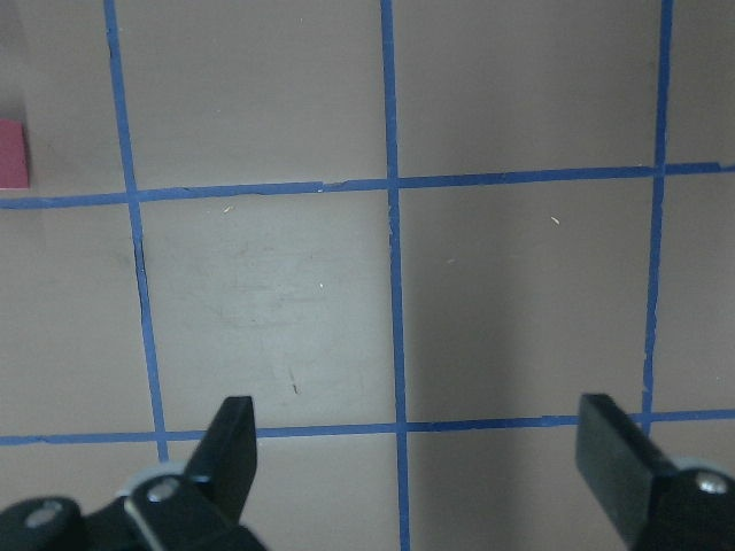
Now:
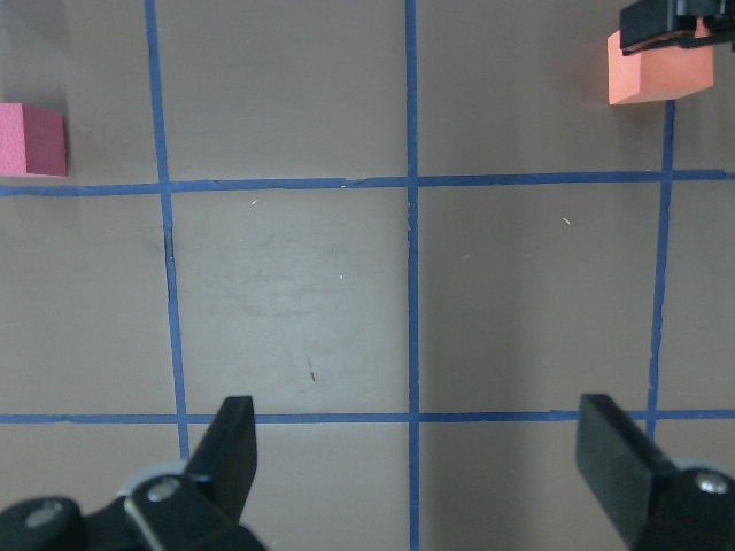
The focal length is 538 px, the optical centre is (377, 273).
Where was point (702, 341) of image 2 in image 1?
[698, 341]
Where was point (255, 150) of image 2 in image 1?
[226, 155]
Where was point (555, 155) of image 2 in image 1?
[541, 152]
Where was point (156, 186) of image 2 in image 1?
[124, 195]
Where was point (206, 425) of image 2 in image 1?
[186, 441]
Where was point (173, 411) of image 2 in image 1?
[152, 428]
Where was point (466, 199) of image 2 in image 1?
[450, 200]
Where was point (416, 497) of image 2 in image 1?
[406, 509]
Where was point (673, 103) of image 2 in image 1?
[665, 94]
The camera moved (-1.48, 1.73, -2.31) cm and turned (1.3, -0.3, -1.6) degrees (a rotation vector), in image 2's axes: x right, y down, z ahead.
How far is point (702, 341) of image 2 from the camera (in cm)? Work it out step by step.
Match in image 1: (698, 341)
Lens distortion: small
With the camera's turn undone = (698, 341) rotated by (-1.3, 0.3, 1.6) degrees = (701, 363)
Parallax in y = 363 − 341 = 22 px
Pixels from centre = 363 − 273 = 90 px
Depth = (focal length × move down − pixels from centre × move ahead) ÷ parallax = (538 × 1.73 − 90 × (-2.31)) ÷ 22 = (930.74 − (-207.9)) ÷ 22 = 1138.64 ÷ 22 = 51.8 cm
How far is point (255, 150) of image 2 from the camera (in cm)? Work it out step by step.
Match in image 1: (226, 155)
Lens distortion: small
With the camera's turn undone = (226, 155) rotated by (-1.3, 0.3, 1.6) degrees = (233, 164)
Parallax in x = 233 − 255 = -22 px
Pixels from centre = 233 − 377 = -144 px
Depth = (focal length × move right − pixels from centre × move ahead) ÷ parallax = (538 × (-1.48) − (-144) × (-2.31)) ÷ (-22) = (-796.24 − 332.64) ÷ (-22) = -1128.88 ÷ (-22) = 51.3 cm
